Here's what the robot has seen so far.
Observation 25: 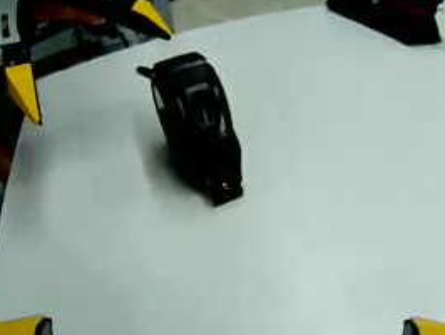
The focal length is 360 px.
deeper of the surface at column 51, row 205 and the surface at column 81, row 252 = the surface at column 51, row 205
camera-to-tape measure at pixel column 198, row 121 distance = 23.6cm
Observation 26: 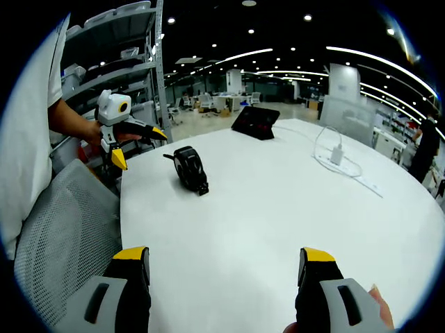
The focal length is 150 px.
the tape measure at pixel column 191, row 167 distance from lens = 29.3cm
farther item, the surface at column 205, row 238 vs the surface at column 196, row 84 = the surface at column 196, row 84
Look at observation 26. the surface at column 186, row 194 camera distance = 30.7cm
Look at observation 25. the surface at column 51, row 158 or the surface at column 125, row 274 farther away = the surface at column 51, row 158
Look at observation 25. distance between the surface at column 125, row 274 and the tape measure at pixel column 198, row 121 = 11.1cm
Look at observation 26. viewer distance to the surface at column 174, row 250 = 19.6cm
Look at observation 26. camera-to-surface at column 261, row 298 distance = 13.1cm
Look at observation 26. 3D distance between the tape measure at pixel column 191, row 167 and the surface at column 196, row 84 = 615.0cm
